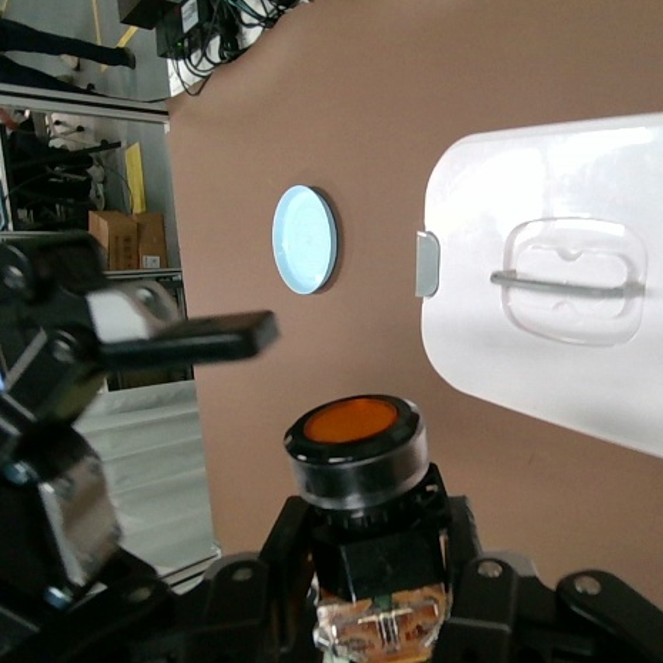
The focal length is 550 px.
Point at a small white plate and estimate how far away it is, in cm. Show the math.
Pixel: (304, 231)
Opposite edges: (305, 187), (305, 294)
Size in the image = 294 - 187 = 107 px
Physical size ≈ 18.2 cm
Distance from the camera = focal length × physical size / size in the image = 550 × 18.2 / 107 = 93.6 cm
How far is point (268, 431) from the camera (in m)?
1.160
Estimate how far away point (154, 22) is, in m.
1.202
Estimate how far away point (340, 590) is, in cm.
13.7
